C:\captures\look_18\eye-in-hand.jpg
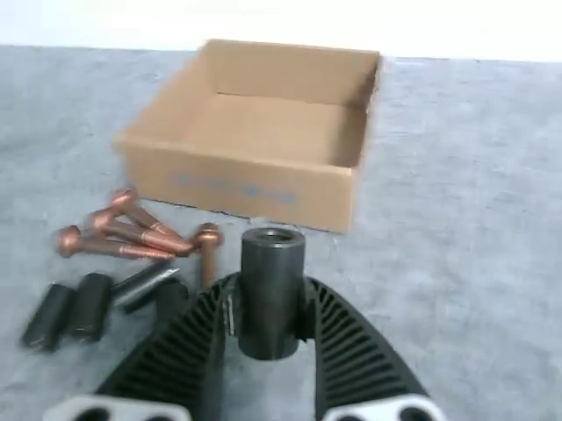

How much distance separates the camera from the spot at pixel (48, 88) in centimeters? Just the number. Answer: 40
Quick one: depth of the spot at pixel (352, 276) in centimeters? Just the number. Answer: 23
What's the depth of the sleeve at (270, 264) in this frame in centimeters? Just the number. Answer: 11
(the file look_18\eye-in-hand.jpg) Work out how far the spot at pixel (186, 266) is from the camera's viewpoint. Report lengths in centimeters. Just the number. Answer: 24
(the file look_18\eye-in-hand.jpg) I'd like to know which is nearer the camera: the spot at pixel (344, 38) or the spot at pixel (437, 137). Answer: spot at pixel (437, 137)
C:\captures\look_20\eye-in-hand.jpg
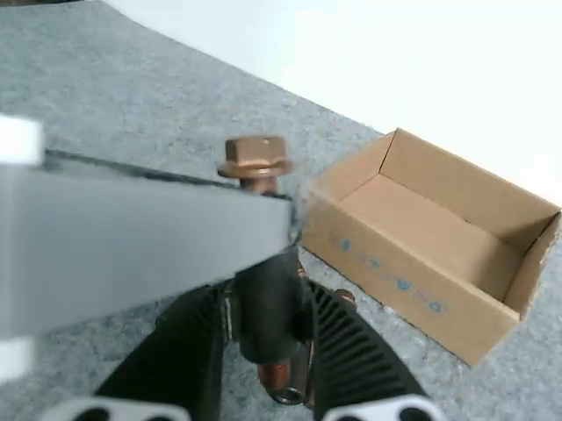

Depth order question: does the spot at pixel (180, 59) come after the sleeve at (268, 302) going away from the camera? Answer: Yes.
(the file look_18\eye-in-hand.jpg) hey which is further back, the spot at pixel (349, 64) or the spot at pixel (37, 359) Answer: spot at pixel (349, 64)
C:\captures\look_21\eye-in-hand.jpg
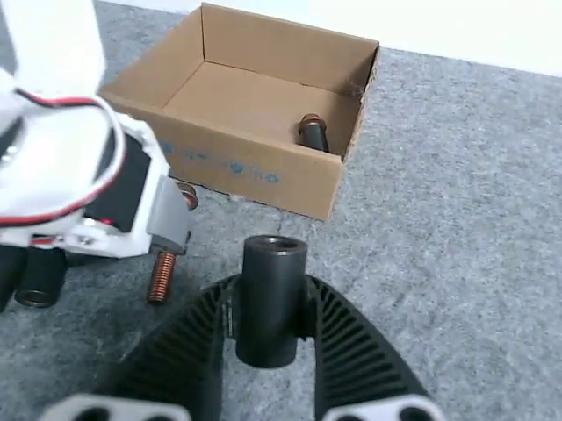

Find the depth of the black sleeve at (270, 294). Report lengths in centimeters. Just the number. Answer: 12
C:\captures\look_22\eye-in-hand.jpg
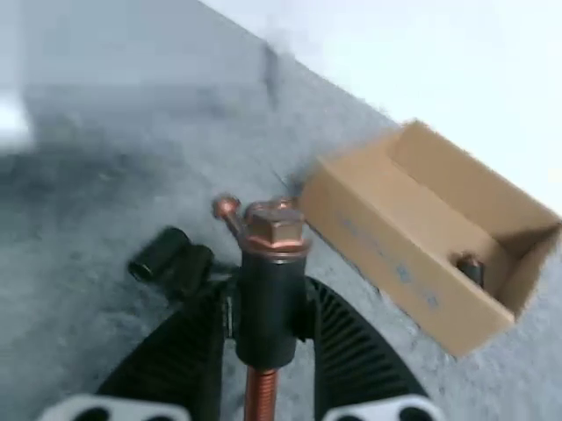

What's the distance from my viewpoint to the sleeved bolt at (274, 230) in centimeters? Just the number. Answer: 11
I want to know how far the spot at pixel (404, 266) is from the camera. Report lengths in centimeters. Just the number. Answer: 25
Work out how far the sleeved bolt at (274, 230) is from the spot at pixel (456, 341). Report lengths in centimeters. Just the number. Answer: 19
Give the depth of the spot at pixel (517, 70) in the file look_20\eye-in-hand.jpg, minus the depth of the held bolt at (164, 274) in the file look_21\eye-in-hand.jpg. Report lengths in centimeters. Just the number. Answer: 17
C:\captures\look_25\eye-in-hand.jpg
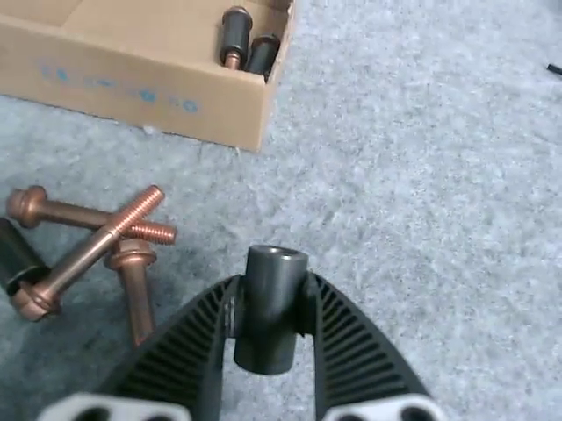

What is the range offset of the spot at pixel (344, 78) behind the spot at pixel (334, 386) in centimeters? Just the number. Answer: 19
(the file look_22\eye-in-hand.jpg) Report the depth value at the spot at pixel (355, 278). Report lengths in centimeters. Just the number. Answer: 27
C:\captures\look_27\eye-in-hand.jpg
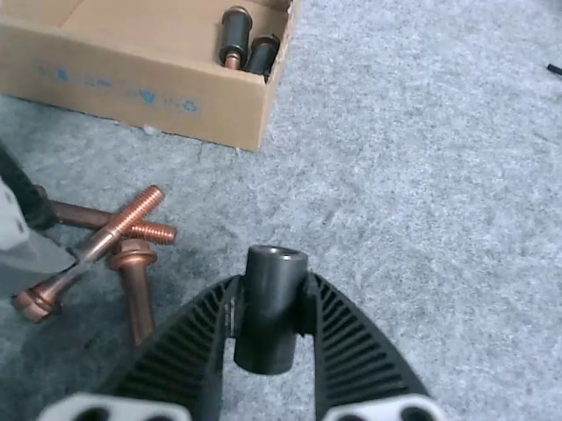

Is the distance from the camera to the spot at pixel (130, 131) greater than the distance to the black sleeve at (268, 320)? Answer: Yes.
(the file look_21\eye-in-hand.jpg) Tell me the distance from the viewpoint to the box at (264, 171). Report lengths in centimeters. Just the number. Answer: 23
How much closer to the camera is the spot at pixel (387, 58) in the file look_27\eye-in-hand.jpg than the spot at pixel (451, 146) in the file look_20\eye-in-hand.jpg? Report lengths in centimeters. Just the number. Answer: 15
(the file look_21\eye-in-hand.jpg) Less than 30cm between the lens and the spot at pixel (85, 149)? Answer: Yes.
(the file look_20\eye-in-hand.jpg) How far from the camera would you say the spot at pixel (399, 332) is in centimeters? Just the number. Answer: 25
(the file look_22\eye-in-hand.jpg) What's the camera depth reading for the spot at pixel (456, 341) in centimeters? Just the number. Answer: 24
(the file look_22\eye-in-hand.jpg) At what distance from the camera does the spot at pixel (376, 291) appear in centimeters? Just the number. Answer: 27
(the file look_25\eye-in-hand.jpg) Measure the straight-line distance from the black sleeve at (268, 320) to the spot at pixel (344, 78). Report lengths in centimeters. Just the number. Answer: 20
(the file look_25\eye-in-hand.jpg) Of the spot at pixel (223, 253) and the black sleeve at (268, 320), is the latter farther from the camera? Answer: No.
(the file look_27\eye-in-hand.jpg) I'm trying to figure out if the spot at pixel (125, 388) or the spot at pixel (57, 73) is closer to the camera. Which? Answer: spot at pixel (125, 388)
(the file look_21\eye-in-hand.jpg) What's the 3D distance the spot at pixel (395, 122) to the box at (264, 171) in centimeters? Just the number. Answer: 15
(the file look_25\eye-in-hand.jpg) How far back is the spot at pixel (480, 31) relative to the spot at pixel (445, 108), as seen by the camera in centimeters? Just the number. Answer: 6
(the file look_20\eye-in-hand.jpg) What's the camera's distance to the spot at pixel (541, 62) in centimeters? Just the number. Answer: 36
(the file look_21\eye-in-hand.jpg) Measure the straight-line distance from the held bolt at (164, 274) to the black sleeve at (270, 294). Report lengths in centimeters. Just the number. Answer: 11
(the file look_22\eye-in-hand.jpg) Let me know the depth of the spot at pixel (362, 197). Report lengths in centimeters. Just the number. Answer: 25
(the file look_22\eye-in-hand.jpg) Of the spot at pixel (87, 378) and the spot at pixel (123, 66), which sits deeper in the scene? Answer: spot at pixel (123, 66)
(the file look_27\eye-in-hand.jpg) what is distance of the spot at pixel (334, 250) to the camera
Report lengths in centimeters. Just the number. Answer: 20
